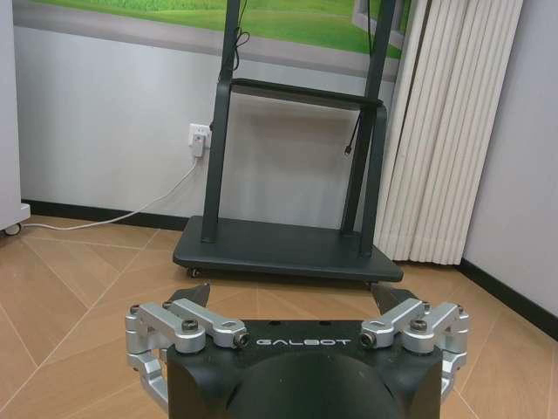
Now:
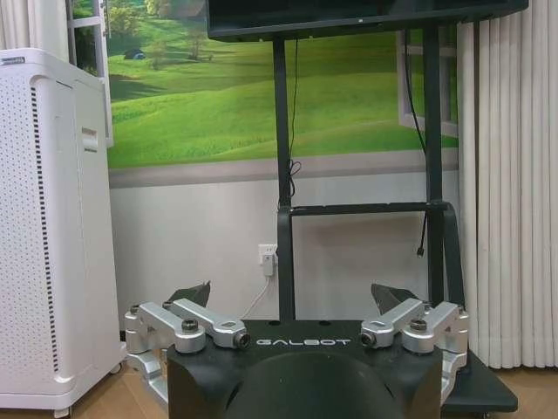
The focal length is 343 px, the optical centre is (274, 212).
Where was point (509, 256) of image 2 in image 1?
[421, 165]
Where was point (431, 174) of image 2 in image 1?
[371, 79]
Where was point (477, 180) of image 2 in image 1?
[410, 90]
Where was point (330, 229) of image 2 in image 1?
[266, 119]
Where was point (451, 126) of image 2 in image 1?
[398, 36]
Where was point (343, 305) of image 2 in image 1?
[266, 197]
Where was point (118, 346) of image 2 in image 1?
[18, 203]
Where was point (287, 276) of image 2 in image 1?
[219, 148]
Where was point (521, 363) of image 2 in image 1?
[408, 258]
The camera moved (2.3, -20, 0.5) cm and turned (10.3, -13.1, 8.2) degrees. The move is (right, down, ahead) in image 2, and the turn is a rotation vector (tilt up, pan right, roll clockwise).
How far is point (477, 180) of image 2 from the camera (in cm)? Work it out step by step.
Match in image 1: (410, 90)
Lens distortion: small
With the camera's turn undone = (410, 90) rotated by (-10.3, 13.1, -8.2) degrees = (484, 121)
Parallax in y = 121 - 180 = -59 px
Pixels from centre = 121 - 212 = -91 px
Depth = (focal length × move down - pixels from centre × move ahead) / parallax = (343 × (-20) - (-91) × 0.5) / (-59) = (-6860 - (-45.5)) / (-59) = -6814.5 / (-59) = 115.5 cm
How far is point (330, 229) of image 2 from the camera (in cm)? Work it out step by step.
Match in image 1: (266, 119)
Lens distortion: small
With the camera's turn undone = (266, 119) rotated by (-10.3, 13.1, -8.2) degrees = (336, 178)
Parallax in y = 178 - 229 = -51 px
Pixels from centre = 178 - 212 = -34 px
Depth = (focal length × move down - pixels from centre × move ahead) / parallax = (343 × (-20) - (-34) × 0.5) / (-51) = (-6860 - (-17)) / (-51) = -6843 / (-51) = 134.2 cm
